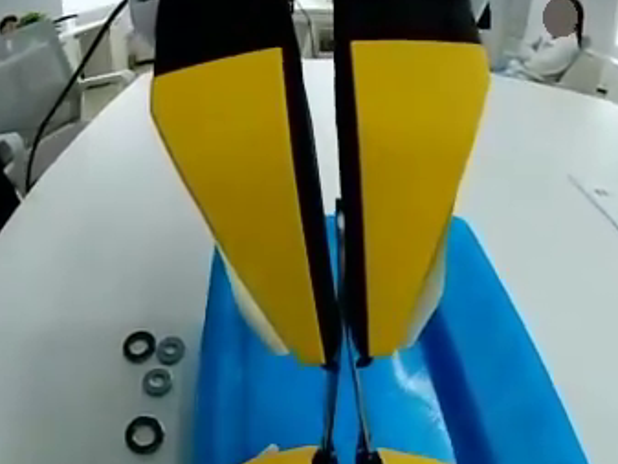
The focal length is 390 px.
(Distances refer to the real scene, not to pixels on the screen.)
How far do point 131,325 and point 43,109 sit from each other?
1578mm

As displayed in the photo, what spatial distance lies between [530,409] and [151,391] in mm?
166

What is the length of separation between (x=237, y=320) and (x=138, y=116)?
1.335ft

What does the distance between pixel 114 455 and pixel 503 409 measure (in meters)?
0.169

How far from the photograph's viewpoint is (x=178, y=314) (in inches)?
8.10

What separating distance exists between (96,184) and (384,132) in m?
0.351

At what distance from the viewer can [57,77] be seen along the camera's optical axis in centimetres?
128.4

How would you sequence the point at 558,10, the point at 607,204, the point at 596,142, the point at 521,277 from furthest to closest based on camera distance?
the point at 558,10 > the point at 596,142 > the point at 607,204 > the point at 521,277

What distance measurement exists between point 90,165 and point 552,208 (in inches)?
17.90

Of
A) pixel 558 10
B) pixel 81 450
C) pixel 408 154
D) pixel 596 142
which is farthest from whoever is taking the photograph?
pixel 558 10

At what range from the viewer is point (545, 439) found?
0.328 feet

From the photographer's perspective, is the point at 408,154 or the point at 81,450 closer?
the point at 408,154

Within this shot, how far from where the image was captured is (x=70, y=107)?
1.371 meters

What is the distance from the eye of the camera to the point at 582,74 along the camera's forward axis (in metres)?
2.788

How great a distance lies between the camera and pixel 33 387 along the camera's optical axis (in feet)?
0.526

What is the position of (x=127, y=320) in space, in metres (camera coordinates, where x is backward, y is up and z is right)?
(-0.201, -0.047, -0.105)

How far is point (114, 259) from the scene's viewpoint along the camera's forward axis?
0.797 ft

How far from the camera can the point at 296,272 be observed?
0.174 feet

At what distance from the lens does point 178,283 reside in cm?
22.5

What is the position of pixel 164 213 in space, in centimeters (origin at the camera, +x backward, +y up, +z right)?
(-28.4, 1.6, -11.1)

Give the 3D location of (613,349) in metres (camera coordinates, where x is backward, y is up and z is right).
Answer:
(-0.175, -0.068, 0.185)

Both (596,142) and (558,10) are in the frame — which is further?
(558,10)

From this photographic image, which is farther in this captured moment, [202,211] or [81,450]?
[81,450]
